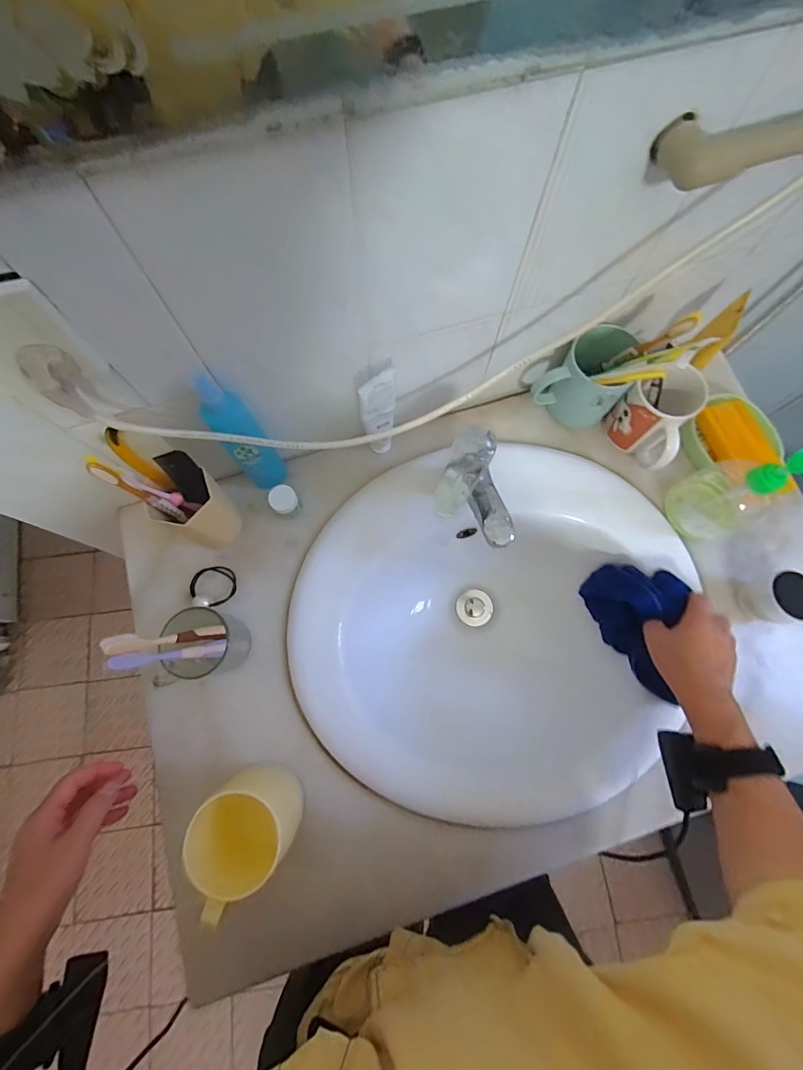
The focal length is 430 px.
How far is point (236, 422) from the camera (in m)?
0.469
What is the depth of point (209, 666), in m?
0.448
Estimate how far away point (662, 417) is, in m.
0.513
